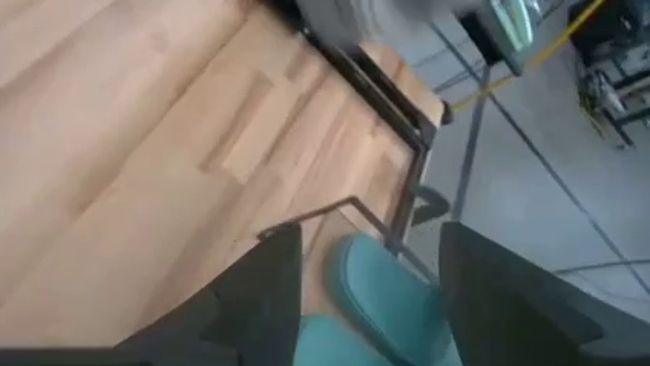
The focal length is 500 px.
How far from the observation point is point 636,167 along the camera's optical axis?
5.056 metres

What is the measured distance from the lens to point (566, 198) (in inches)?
148.00

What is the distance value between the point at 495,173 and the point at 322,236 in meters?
2.829

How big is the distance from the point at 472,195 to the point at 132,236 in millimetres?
2560

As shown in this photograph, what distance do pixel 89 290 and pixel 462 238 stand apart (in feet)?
1.609

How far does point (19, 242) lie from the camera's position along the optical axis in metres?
0.471

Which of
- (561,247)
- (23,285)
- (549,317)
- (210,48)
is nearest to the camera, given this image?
(549,317)

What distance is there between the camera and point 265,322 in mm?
67

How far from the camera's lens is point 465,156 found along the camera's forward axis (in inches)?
115.90

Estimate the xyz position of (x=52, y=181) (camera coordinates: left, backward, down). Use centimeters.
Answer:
(27.7, -50.7, -0.2)

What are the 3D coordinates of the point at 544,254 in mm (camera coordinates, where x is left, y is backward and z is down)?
(-1432, -3231, 467)

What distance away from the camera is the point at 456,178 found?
280.5 centimetres

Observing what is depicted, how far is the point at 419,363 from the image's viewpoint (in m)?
0.511

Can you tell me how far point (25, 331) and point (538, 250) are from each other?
3.207 meters

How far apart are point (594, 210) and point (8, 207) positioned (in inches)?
171.45

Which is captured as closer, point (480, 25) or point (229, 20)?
point (229, 20)

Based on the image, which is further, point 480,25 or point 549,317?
point 480,25

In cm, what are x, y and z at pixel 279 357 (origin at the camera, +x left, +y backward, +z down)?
(0.7, -7.9, 2.7)

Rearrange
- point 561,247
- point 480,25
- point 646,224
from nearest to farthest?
point 480,25, point 561,247, point 646,224

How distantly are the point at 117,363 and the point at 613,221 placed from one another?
4922 millimetres

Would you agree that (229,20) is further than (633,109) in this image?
No

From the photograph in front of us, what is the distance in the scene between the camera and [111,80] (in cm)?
58.2

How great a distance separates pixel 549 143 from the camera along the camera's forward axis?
12.707 ft
